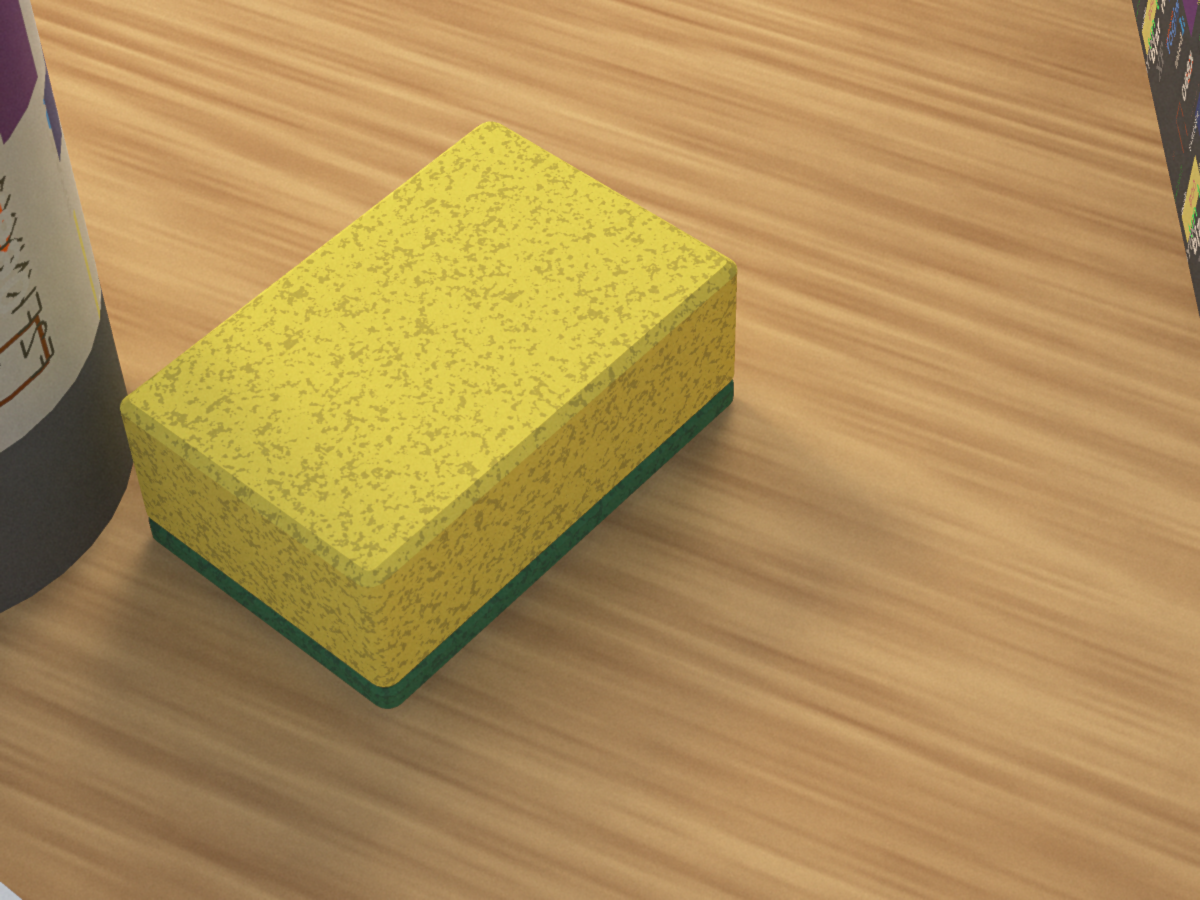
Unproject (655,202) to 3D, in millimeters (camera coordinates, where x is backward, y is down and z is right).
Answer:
(-539, -53, 12)

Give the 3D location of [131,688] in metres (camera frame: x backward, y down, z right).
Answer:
(-0.459, 0.044, -0.086)

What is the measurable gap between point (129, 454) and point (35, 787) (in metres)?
0.075

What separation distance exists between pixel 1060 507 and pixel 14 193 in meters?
0.205

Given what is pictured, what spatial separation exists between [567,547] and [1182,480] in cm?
12.0

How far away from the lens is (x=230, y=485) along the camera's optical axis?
1.445 ft

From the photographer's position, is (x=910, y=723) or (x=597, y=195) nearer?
(x=910, y=723)

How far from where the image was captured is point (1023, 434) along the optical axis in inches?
19.46

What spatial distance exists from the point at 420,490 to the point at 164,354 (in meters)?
0.099

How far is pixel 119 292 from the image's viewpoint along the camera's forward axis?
1.723 ft

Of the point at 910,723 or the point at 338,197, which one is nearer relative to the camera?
the point at 910,723

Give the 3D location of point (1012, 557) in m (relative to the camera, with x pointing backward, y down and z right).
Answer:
(-0.475, 0.020, 0.078)

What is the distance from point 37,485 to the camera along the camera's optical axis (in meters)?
0.457

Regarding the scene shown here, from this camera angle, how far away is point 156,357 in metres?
0.513

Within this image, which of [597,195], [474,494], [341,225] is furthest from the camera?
[341,225]

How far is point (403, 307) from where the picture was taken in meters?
0.466

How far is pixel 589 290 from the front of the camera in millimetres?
468

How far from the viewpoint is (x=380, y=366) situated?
1.497 ft

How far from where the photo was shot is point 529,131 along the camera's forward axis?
1.819 feet

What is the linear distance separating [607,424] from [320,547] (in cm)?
6.2

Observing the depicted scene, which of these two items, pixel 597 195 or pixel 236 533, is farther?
pixel 597 195

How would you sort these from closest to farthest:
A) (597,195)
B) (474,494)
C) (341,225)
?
(474,494)
(597,195)
(341,225)

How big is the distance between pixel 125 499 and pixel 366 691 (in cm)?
7.0
